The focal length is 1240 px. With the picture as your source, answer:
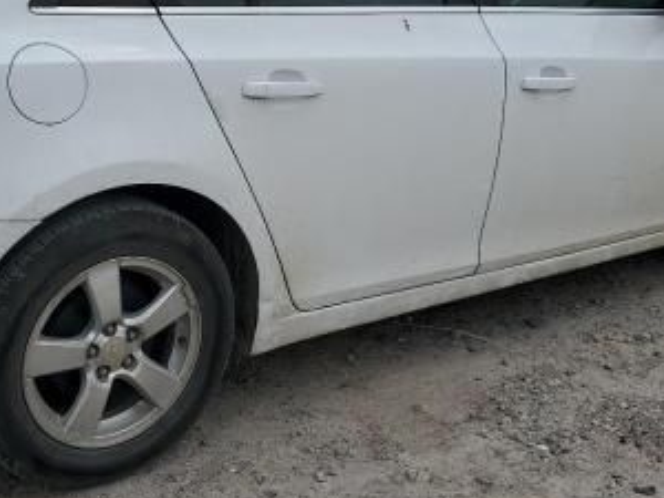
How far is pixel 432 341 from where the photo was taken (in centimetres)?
420

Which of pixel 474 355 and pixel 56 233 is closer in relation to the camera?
pixel 56 233

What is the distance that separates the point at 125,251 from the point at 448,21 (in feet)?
4.12

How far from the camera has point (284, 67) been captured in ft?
10.4

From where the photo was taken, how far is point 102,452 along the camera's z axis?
3.10 meters

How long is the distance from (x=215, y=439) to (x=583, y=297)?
1784mm

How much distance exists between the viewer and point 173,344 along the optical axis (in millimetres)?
3196

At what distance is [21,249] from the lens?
2782 mm

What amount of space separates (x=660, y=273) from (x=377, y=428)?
1.84 m

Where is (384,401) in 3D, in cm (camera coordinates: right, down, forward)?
(15, 45, 376)

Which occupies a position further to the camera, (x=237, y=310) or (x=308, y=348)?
(x=308, y=348)

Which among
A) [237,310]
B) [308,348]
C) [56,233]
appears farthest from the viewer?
[308,348]

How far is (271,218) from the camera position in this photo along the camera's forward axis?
3.25m

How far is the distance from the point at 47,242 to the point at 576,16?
78.1 inches

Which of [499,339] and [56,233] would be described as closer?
[56,233]

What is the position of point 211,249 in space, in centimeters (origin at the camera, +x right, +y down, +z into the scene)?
(-31, 0, 313)

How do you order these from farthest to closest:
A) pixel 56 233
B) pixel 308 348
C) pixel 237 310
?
1. pixel 308 348
2. pixel 237 310
3. pixel 56 233

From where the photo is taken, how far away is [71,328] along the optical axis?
9.82 feet

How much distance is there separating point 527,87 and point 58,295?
5.33 ft

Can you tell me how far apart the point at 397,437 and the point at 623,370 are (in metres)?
0.94

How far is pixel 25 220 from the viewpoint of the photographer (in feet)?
8.97

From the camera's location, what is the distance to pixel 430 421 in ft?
12.0

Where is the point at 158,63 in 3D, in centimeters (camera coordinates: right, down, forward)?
(-42, -45, 294)
